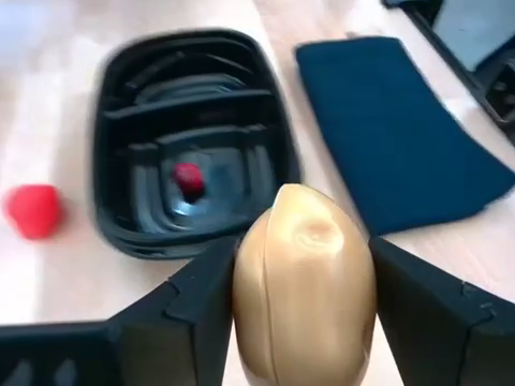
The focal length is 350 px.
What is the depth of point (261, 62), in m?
0.32
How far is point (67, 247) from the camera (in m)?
0.27
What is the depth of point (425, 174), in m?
0.29
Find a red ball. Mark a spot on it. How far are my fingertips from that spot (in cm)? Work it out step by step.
Where the fingertips would meet: at (309, 256), depth ~ 11.0 cm
Red ball: at (32, 202), depth ~ 25.9 cm
Forward = object depth - fingertip depth = 25.9 - 11.0 = 14.9 cm
Right of the fingertips ~ -19.5 cm
Down from the fingertips ~ -1.4 cm
Straight-line distance = sqrt(forward**2 + right**2 + down**2) = sqrt(14.9**2 + (-19.5)**2 + (-1.4)**2) = 24.6 cm
